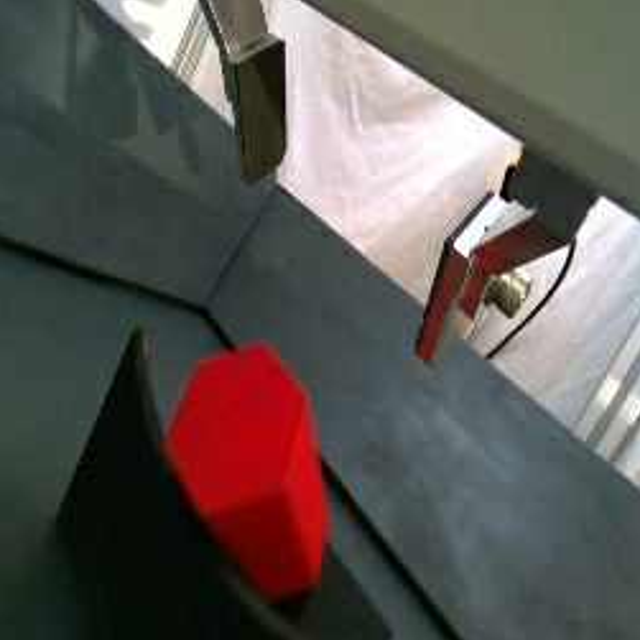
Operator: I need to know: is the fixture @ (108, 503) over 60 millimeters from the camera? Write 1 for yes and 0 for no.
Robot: 1
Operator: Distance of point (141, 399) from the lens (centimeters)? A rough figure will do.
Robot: Estimated at 15 centimeters.
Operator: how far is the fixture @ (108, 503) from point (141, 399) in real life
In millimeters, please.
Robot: My estimate is 34 millimeters.
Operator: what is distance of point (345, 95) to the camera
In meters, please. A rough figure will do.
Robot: 0.72 meters.
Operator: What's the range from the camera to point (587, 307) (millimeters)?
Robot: Around 478 millimeters.
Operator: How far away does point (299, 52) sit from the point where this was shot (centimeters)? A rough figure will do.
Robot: The camera is 79 centimeters from point (299, 52).
